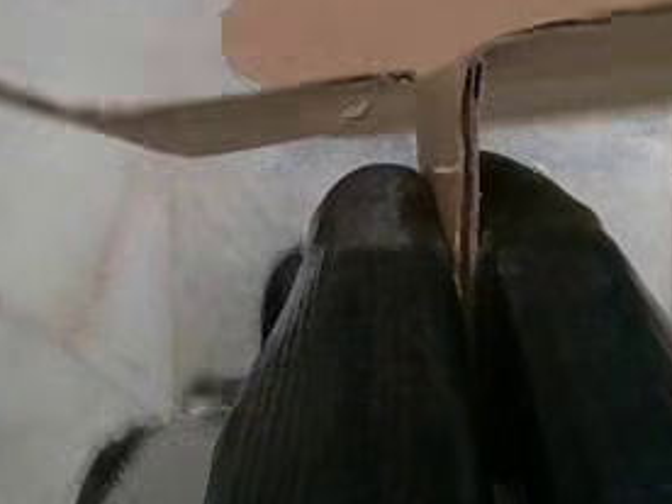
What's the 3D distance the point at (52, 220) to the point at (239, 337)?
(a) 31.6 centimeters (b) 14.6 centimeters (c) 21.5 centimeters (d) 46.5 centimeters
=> b
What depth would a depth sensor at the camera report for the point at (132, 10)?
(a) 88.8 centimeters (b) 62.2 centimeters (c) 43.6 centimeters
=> b
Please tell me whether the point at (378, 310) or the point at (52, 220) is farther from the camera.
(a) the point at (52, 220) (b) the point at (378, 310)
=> a
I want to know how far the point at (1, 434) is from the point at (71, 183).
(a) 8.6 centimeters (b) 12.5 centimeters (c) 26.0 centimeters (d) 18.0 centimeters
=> d
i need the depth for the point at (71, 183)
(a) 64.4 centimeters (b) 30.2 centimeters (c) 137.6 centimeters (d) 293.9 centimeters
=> a
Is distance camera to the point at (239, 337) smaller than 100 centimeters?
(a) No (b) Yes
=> b
